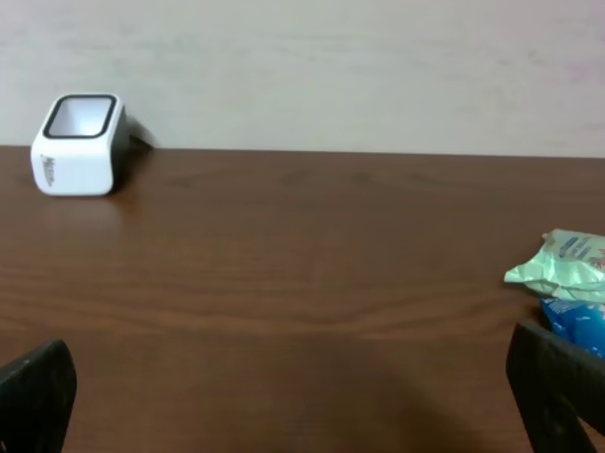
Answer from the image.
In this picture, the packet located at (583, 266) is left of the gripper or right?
right

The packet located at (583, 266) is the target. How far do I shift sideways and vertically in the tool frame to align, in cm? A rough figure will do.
23 centimeters to the right / 10 centimeters down

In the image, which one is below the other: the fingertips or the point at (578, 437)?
the point at (578, 437)

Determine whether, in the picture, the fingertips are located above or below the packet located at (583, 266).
below

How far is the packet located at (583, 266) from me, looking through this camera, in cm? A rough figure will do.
33 centimeters

